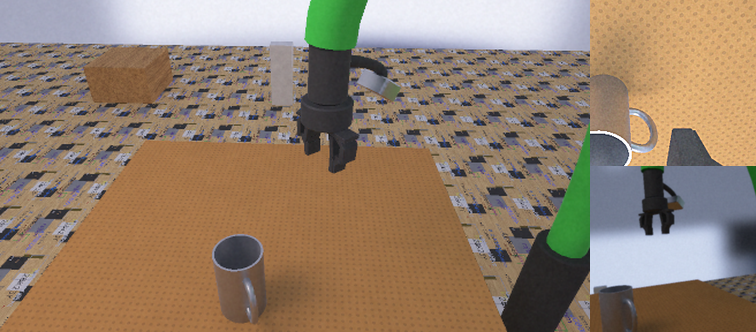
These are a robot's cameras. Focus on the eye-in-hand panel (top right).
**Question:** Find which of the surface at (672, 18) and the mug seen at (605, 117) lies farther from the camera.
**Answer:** Farther: the surface at (672, 18)

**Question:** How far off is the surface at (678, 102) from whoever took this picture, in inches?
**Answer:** The camera is 14.9 inches from the surface at (678, 102).

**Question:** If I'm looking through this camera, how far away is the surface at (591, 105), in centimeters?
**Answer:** It's about 27.3 centimeters away.

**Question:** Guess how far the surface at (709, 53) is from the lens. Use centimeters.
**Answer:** I'd estimate 34.3 centimeters.

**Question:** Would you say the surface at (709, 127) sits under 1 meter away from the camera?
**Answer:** Yes

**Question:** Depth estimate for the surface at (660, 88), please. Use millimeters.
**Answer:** That's 359 millimeters.

